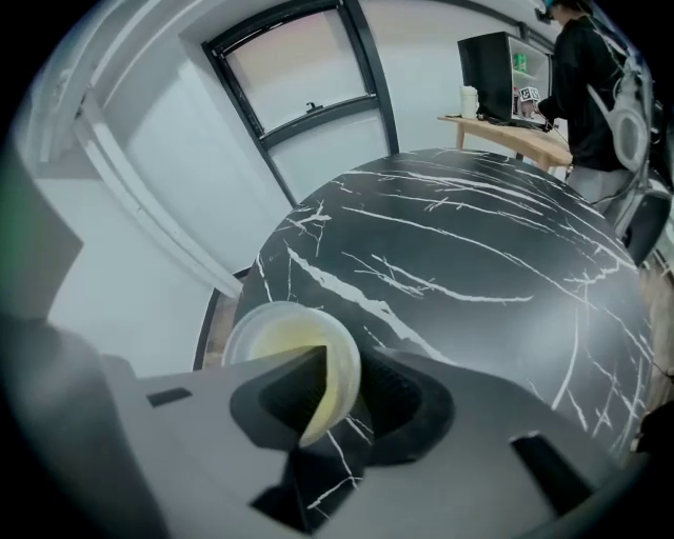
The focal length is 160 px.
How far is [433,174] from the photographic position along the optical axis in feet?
0.98

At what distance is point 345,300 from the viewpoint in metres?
0.19

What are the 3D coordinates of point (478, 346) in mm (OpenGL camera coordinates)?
(125, -73, -112)

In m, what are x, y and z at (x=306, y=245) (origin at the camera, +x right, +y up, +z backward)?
(-0.065, 0.040, -0.278)

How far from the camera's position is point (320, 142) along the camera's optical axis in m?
0.98

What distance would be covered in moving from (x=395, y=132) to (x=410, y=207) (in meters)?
1.14

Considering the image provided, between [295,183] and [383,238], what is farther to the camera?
[295,183]

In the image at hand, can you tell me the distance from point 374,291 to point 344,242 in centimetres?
10.0

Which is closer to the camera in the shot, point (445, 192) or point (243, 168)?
point (445, 192)

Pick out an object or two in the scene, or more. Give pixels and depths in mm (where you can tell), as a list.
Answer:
- single black marble worktop (473, 262): 161 mm
- pale yellow paper cup (283, 343)

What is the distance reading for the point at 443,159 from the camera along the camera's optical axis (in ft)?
1.08

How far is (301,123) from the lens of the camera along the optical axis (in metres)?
0.84

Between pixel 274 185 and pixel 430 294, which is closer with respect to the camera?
pixel 430 294

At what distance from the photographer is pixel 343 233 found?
26.6 cm

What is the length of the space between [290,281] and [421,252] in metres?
0.19

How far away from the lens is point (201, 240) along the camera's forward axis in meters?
1.06

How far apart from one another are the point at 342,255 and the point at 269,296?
0.435ft

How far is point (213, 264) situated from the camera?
1.02 m
